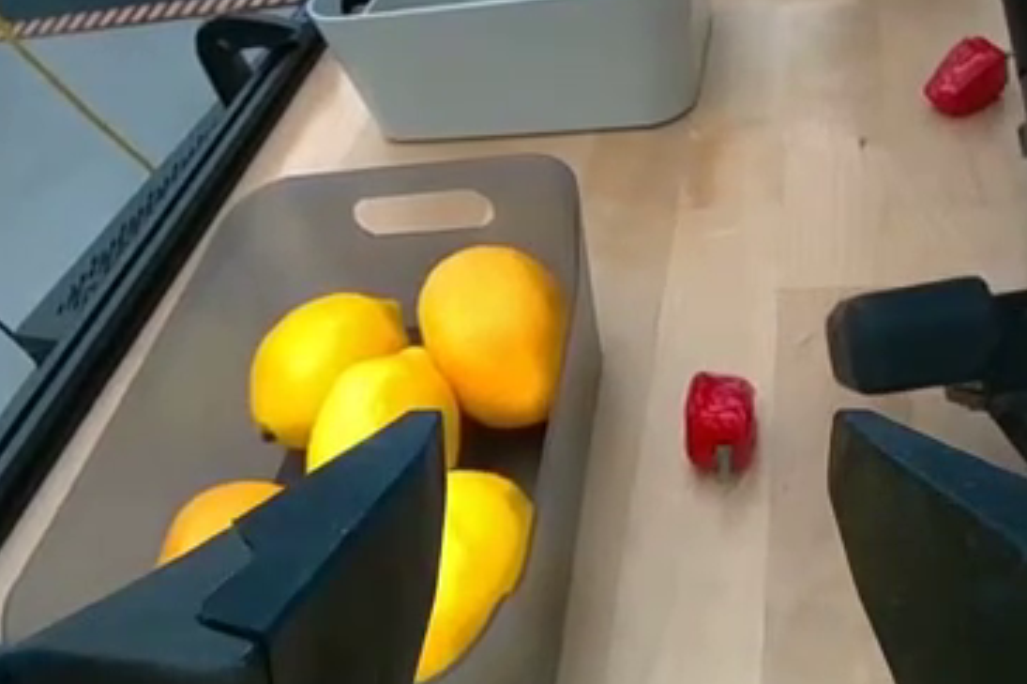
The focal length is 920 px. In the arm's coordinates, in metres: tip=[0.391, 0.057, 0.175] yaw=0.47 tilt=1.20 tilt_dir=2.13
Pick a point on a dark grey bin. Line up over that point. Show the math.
Dark grey bin: pixel (164, 468)
Going straight down, the gripper lands: below the picture
Gap right in the picture ≈ -0.175 m
Gap up in the picture ≈ 0.121 m
Picture right, in the arm's axes = (cos(yaw), sin(yaw)) = (cos(0.47), sin(0.47)) = (0.892, 0.453)
Picture up, in the arm's axes = (-sin(yaw), cos(yaw)) = (-0.453, 0.892)
Move = gap right × picture right + gap up × picture up = -0.175 × (0.892, 0.453) + 0.121 × (-0.453, 0.892) = (-0.211, 0.029) m
Goal = tip + move = (0.391, 0.057) + (-0.211, 0.029) = (0.180, 0.086) m
Length of the move = √((-0.211)² + 0.029²) = 0.213 m
Lined up already (within 0.02 m)? 0.213 ≥ 0.02, so no
